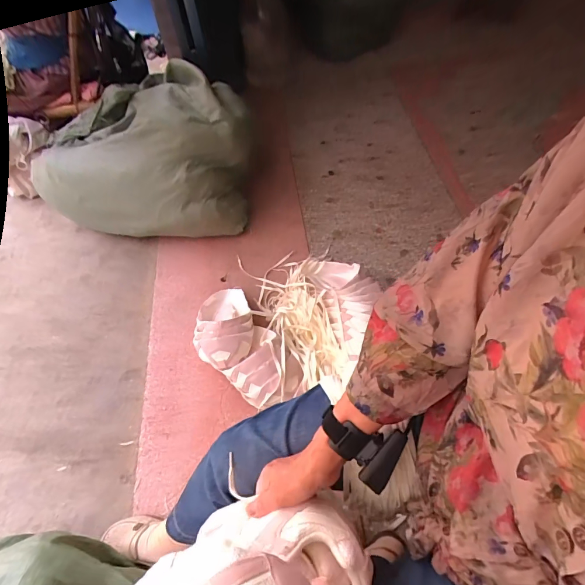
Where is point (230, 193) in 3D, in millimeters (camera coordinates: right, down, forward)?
(-199, -320, 1139)

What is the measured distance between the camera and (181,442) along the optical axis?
2.844 feet

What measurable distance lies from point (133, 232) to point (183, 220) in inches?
7.55

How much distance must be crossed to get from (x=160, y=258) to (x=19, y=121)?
2.509ft

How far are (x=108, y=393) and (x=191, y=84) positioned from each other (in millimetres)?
924

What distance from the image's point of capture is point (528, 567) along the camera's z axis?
0.913 ft

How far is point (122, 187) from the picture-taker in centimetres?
105.5

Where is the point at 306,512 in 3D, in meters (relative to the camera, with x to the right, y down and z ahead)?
(0.016, 0.239, 0.383)

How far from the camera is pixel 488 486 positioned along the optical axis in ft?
0.999

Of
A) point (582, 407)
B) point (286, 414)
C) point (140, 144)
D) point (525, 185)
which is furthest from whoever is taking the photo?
point (140, 144)

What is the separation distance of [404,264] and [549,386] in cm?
97.3

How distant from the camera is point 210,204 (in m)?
1.077

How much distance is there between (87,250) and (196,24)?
0.807 meters

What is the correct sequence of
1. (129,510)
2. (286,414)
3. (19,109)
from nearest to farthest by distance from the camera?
1. (286,414)
2. (129,510)
3. (19,109)

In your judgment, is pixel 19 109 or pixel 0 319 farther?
pixel 19 109

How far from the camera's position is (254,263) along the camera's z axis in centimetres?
118.7

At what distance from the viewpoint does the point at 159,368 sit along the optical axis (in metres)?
0.977

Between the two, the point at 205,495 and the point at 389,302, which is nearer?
the point at 389,302

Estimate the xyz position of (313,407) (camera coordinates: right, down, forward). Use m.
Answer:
(0.029, 0.159, 0.485)

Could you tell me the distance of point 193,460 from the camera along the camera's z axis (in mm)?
844

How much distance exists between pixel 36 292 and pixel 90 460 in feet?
2.037

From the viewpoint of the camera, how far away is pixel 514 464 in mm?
223

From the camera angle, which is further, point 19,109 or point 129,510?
point 19,109
